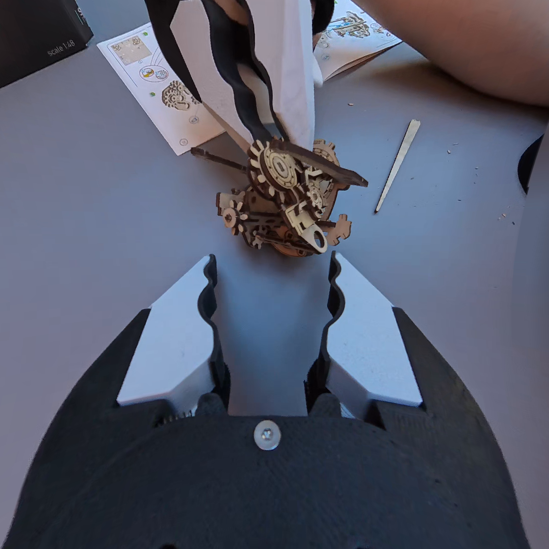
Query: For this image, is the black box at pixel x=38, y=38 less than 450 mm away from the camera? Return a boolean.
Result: true
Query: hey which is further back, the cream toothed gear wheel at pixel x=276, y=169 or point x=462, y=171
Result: point x=462, y=171
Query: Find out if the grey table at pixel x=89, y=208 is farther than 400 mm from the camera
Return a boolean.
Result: false
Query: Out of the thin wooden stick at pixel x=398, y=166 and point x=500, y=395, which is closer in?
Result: point x=500, y=395
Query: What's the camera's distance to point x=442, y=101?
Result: 221 mm
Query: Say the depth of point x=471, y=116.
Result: 218 mm
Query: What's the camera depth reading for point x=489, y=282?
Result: 176 mm
